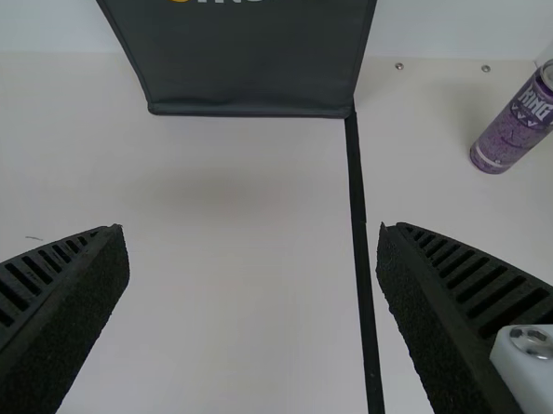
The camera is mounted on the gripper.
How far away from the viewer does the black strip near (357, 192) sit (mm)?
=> around 487mm
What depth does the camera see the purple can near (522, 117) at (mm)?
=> around 405mm
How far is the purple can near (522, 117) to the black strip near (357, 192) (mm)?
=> around 205mm
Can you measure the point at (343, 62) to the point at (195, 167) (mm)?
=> around 237mm
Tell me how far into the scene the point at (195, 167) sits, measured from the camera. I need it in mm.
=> around 501mm
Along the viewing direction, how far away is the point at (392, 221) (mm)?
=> around 468mm
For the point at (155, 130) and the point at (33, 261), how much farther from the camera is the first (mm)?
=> around 439mm
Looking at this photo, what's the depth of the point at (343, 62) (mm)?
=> around 457mm
